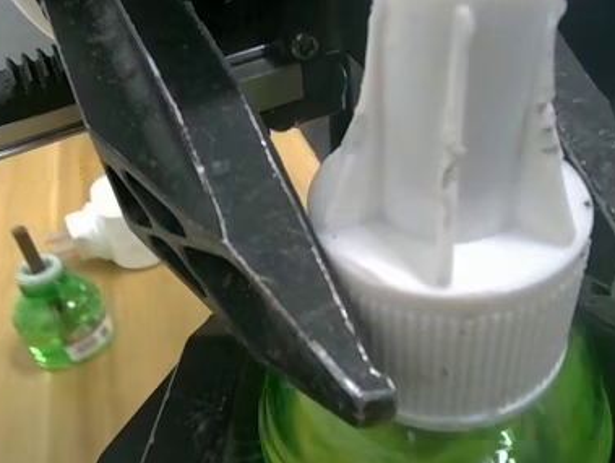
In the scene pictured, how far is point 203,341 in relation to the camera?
7.0 centimetres

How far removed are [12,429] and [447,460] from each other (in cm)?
32.8

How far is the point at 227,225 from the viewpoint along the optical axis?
0.064 m

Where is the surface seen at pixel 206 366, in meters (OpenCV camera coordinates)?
(-0.011, 0.014, 0.068)

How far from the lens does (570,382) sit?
2.61 inches

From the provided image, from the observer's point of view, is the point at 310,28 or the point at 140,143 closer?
the point at 140,143

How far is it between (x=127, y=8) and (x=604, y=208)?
0.201 feet

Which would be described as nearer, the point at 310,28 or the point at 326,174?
the point at 326,174

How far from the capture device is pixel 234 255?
0.209 feet

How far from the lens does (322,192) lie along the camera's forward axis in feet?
0.205

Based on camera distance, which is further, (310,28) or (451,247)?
(310,28)

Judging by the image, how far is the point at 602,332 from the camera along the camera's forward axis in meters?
0.071

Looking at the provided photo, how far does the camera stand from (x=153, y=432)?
6.3 cm

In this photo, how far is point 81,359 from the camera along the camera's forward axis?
1.176 feet

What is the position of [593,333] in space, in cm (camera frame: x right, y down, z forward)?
(3.4, 1.2, 7.3)

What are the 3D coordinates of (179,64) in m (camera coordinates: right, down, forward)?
(-0.014, -0.018, 0.072)

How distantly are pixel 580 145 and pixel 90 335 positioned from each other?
0.330 m

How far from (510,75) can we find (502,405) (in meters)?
0.030

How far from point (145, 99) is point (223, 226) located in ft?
0.058

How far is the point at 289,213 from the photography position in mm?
64

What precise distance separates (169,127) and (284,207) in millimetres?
15
